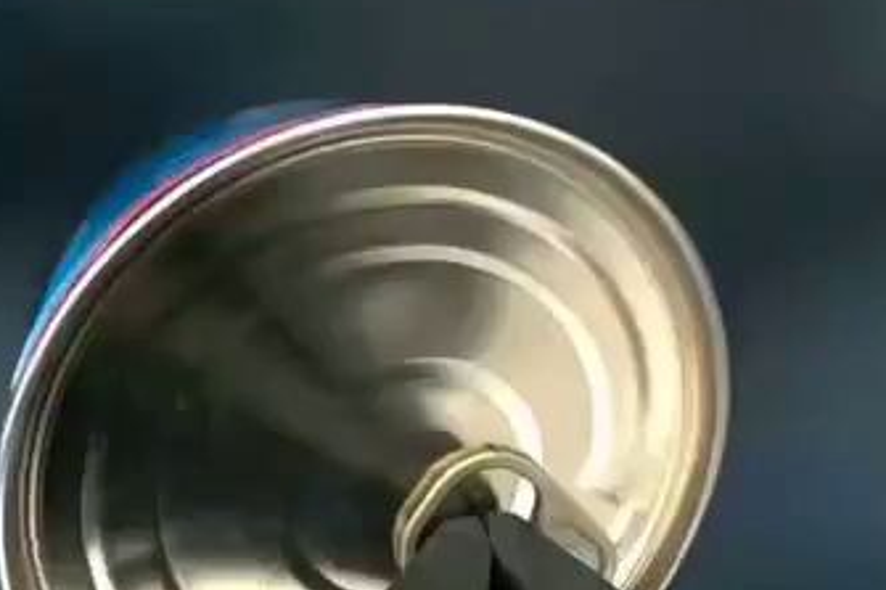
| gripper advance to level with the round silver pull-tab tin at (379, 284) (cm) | 2 |
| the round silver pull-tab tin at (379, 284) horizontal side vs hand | left |
